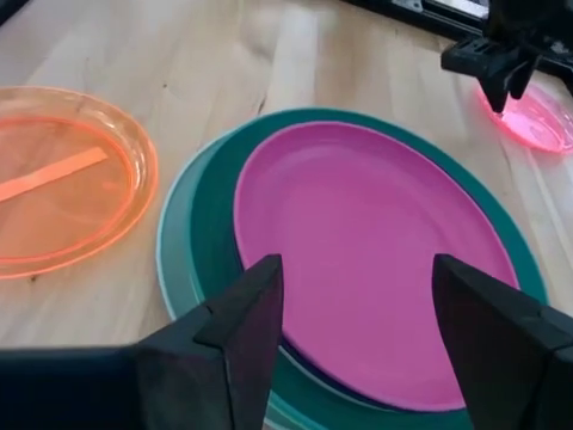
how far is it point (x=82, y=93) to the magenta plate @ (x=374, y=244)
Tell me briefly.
I get 0.263 meters.
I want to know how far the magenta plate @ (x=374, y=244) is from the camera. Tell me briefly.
It's about 0.234 meters away.
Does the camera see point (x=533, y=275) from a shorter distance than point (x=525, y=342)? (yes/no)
no
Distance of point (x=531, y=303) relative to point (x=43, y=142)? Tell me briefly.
Roughly 0.316 meters in a straight line.
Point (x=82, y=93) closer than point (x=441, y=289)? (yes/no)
no
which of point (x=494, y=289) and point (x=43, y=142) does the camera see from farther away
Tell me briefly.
Farther: point (x=43, y=142)
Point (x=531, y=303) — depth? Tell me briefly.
Depth: 0.070 meters.
